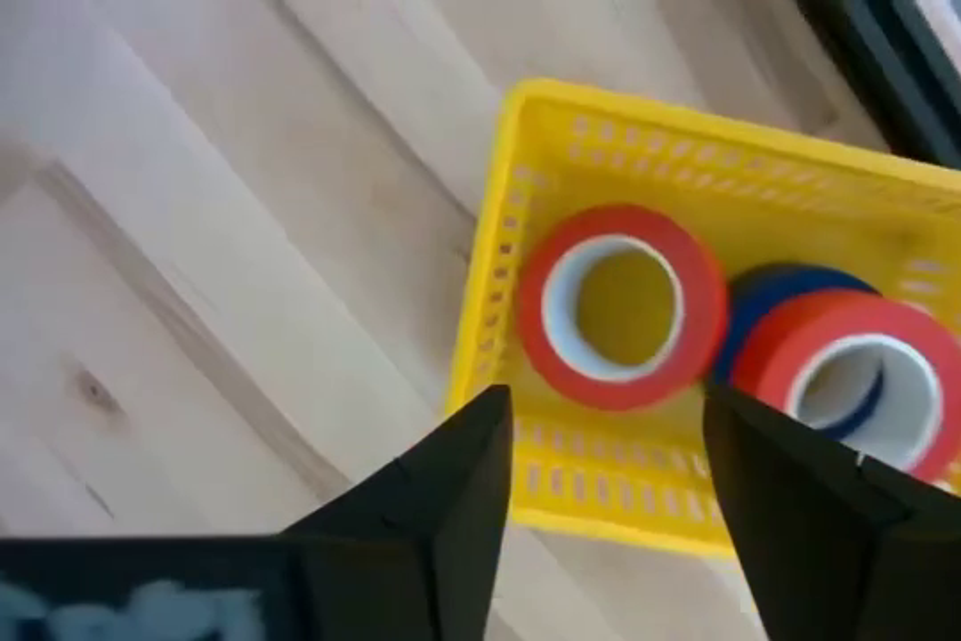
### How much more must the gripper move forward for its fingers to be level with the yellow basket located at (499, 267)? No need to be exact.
About 0.06 m.

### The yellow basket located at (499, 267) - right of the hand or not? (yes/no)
No.

